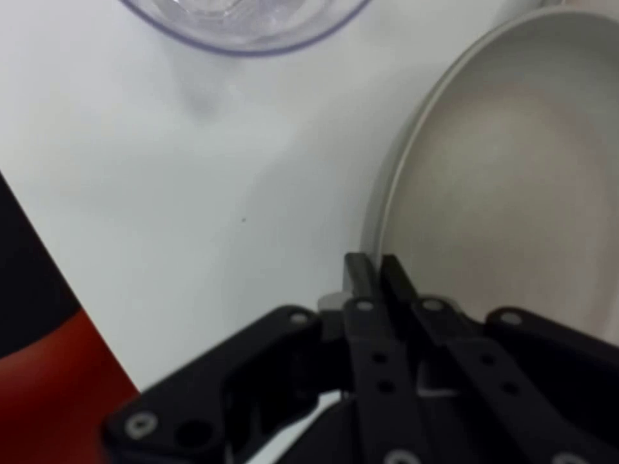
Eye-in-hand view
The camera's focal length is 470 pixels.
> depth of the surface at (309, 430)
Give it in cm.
roughly 8.8 cm
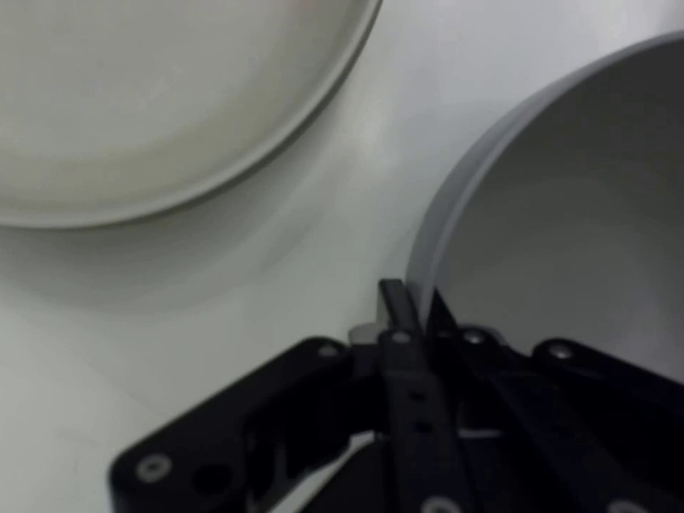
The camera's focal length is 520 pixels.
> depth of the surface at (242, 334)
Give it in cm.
roughly 22.6 cm
